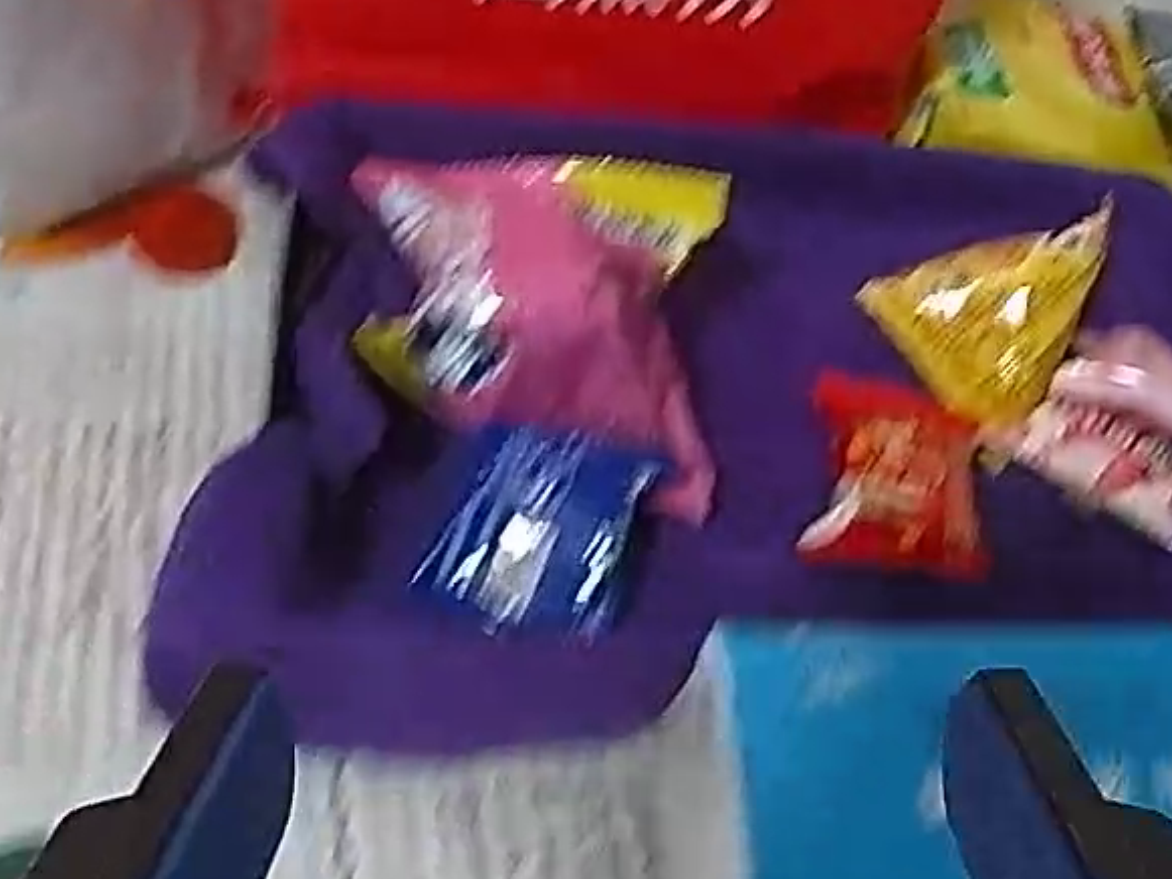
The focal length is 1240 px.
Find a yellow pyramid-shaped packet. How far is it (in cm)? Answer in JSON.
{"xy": [995, 303], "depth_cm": 37.1}
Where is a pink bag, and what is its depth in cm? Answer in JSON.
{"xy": [561, 323], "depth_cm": 31.1}
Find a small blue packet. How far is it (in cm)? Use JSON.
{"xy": [531, 555], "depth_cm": 30.3}
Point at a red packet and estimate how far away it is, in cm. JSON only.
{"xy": [894, 494], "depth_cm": 33.2}
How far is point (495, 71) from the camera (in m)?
0.40
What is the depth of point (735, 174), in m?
0.42
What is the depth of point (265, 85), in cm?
43.5
